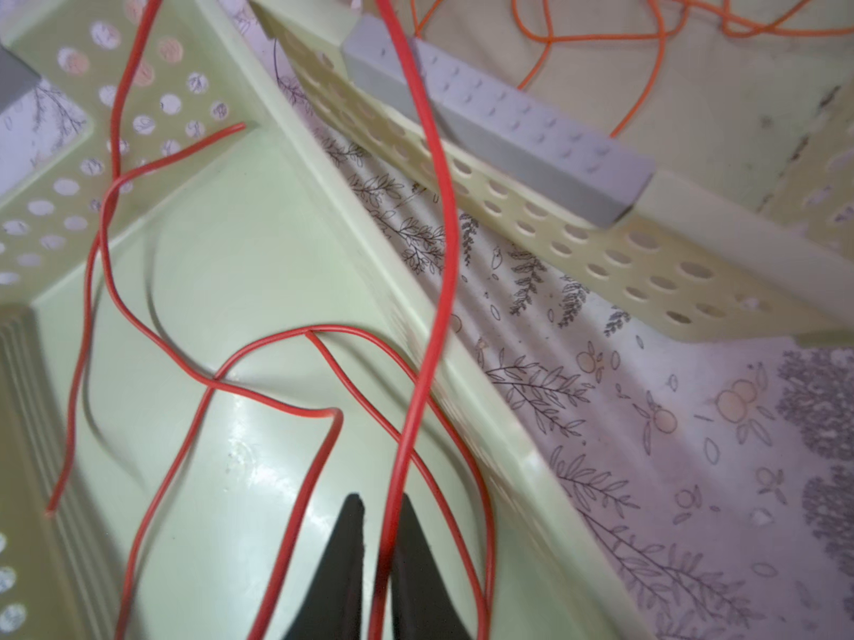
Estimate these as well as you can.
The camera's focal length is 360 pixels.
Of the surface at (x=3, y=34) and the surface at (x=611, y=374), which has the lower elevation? surface at (x=611, y=374)
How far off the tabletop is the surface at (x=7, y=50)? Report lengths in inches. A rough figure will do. 3
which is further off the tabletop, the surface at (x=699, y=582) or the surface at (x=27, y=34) surface at (x=27, y=34)
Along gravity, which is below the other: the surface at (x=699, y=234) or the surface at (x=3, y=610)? surface at (x=3, y=610)
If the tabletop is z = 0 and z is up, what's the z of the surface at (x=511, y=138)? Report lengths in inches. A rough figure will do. 3
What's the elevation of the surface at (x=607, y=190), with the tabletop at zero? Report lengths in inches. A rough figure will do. 3
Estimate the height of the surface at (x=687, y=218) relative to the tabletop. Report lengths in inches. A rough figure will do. 3
